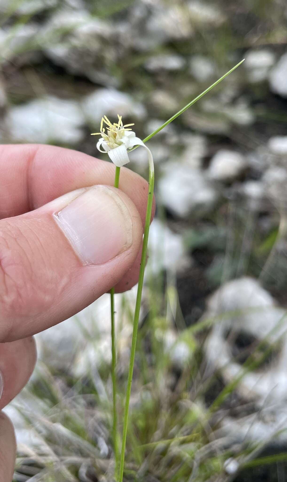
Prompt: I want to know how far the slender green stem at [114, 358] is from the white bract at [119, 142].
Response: Approximately 0.044 m.

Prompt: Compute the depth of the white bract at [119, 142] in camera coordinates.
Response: Approximately 0.104 m.

